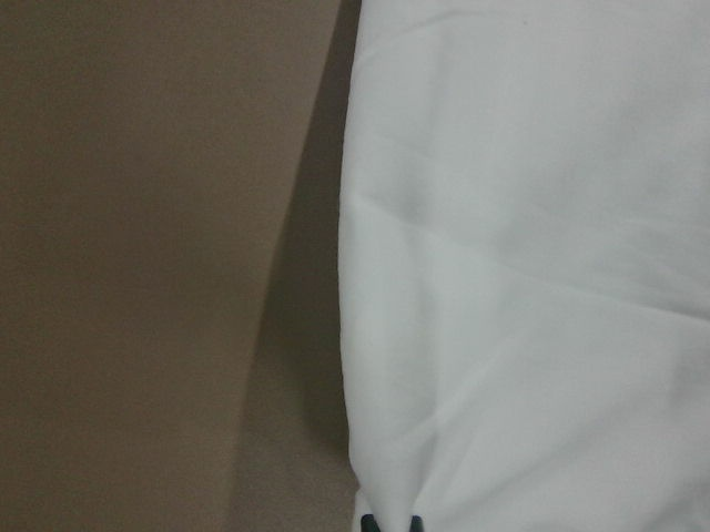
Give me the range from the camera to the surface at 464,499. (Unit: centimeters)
18.2 cm
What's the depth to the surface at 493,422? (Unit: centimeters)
19.1 cm
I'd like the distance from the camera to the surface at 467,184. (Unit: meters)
0.198 m
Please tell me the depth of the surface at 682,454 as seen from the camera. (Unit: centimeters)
21.7 cm
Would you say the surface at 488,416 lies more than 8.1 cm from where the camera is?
Yes
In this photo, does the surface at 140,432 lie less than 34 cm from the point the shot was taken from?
Yes
